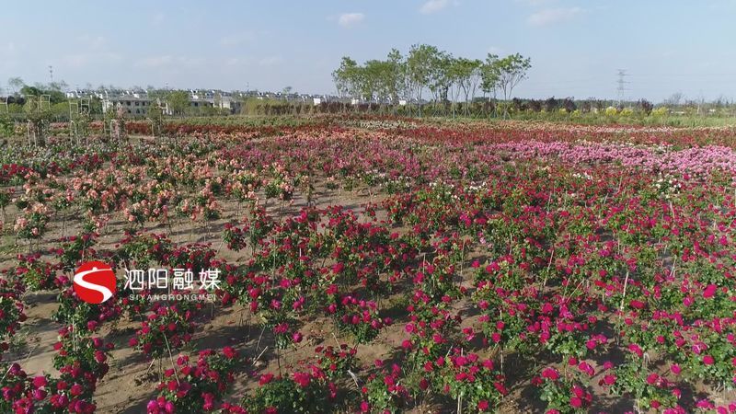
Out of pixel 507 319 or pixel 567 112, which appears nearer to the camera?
pixel 507 319

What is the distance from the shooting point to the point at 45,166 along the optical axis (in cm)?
1201

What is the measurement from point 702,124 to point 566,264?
3119 centimetres

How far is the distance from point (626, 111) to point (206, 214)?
152ft

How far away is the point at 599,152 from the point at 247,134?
605 inches

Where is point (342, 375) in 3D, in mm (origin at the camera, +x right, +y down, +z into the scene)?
(-247, 1647, 4312)

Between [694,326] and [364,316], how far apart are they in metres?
3.23

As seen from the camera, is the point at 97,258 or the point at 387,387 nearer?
the point at 387,387

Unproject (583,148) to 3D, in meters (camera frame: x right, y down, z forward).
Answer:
(7.67, -2.08, 15.72)

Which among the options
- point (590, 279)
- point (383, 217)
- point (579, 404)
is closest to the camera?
point (579, 404)

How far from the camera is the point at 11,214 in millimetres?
9539

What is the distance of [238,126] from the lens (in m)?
28.4

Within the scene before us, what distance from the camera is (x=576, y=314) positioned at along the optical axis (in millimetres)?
4629

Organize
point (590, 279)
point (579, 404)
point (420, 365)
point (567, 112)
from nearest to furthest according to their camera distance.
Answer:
point (579, 404) → point (420, 365) → point (590, 279) → point (567, 112)

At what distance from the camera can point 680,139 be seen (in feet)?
58.2

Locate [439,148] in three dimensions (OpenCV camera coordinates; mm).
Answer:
(2680, -2196, 16609)

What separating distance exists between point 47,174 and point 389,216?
9590mm

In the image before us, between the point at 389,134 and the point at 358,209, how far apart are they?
1248cm

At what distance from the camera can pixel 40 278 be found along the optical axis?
4941mm

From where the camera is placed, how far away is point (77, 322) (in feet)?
14.0

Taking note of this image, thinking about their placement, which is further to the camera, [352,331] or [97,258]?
[97,258]

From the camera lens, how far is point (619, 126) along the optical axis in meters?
31.1

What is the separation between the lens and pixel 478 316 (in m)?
5.35
